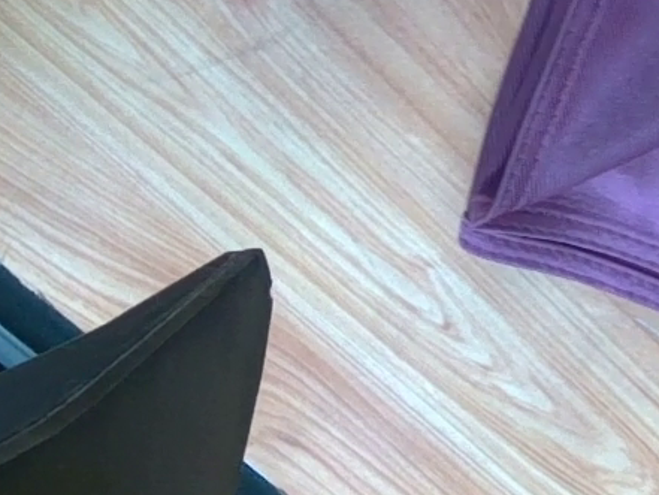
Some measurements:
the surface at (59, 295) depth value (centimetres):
28.4
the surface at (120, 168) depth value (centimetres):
25.7
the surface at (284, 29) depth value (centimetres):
22.4
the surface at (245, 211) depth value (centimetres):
25.1
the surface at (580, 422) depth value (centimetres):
24.8
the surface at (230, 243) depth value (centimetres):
25.7
